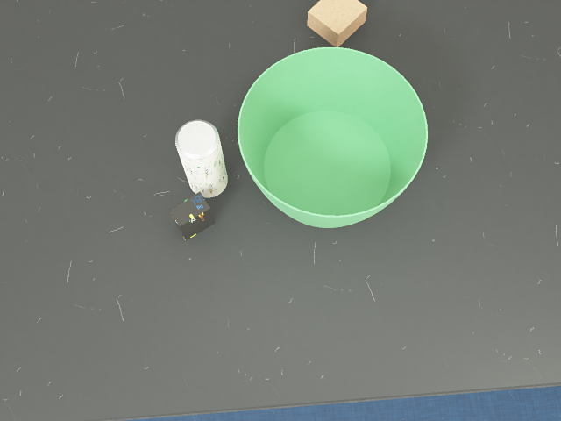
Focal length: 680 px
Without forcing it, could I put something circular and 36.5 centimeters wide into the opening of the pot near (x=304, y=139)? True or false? False.
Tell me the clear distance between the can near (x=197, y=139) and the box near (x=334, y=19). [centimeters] 25.6
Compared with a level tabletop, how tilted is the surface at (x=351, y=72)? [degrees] 78
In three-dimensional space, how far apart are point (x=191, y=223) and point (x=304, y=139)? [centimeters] 20.8
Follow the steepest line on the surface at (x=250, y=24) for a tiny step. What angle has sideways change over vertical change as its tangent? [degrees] 90
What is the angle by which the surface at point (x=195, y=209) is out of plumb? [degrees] 89
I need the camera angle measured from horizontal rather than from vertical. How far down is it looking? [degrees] 69
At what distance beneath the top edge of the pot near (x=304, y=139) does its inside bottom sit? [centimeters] 11.5
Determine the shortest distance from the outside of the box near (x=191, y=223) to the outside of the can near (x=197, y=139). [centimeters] 1.3
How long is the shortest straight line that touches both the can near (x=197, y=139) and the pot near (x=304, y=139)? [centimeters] 2.3
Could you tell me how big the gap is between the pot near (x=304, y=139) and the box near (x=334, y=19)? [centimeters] 9.3
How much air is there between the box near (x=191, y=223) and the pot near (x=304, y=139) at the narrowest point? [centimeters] 6.6
